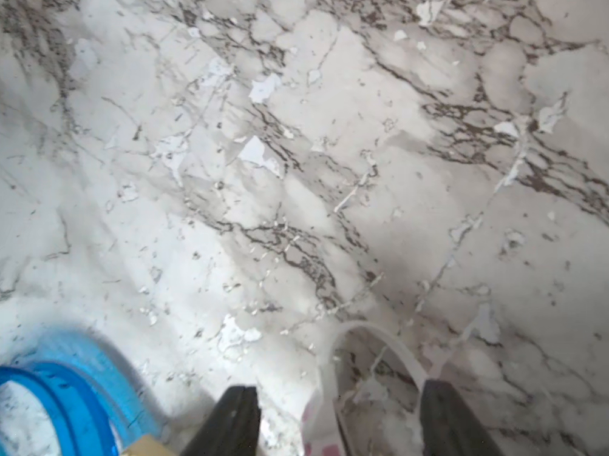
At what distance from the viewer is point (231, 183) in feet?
0.496

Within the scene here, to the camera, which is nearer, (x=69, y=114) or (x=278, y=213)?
(x=278, y=213)

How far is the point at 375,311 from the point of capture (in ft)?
0.447

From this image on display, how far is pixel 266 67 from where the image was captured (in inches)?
5.95

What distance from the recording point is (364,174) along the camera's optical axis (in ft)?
0.460

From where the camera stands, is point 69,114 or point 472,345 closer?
point 472,345

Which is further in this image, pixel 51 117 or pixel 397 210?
pixel 51 117

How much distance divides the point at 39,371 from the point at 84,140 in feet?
0.261

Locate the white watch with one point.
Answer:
(330, 453)

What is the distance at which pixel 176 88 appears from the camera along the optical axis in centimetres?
15.9

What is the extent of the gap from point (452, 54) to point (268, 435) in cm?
13.5

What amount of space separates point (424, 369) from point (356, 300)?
28 mm

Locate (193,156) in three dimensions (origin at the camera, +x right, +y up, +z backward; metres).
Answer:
(-0.041, 0.026, -0.155)

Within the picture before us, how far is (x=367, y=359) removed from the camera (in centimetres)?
13.6

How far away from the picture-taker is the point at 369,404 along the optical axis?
135mm

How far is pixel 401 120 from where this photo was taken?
0.454ft

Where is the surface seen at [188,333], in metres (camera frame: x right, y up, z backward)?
(-0.040, -0.033, -0.150)

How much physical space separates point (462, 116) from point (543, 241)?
0.046 meters
